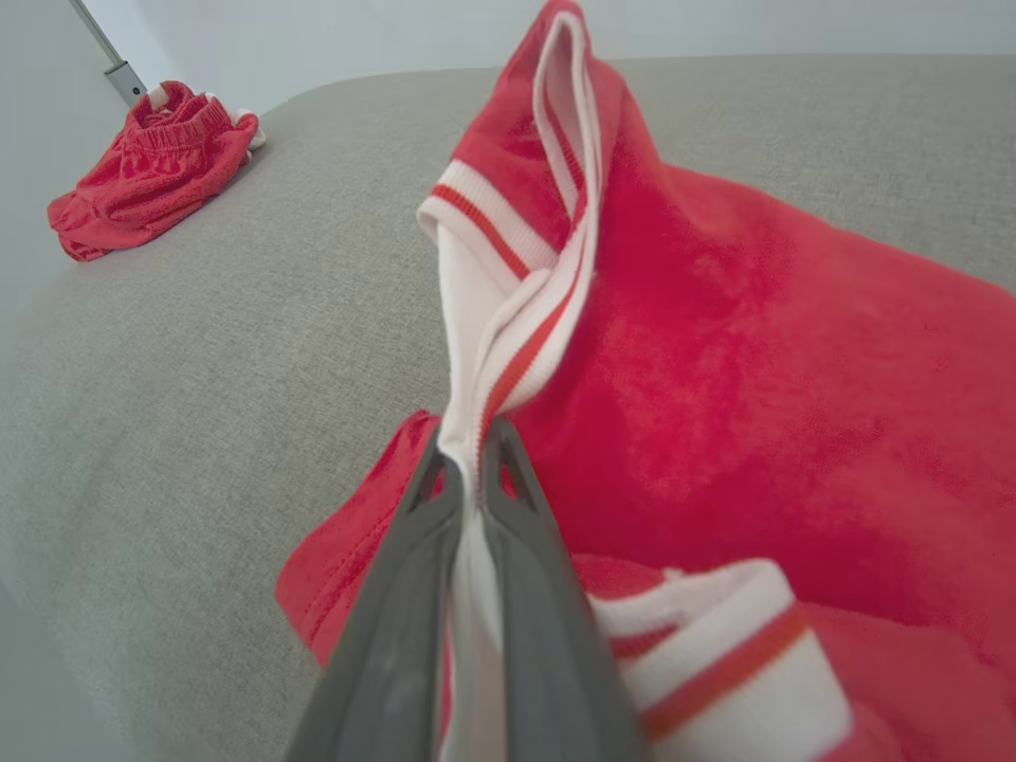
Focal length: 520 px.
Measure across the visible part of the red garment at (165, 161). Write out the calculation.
True size ≈ 16.2 cm
Opposite edges: (81, 261), (218, 100)
Size in pixels = √((218 − 81)² + (261 − 100)²) = 211 px
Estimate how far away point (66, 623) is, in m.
0.20
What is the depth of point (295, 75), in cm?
75.6
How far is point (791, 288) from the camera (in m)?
0.14
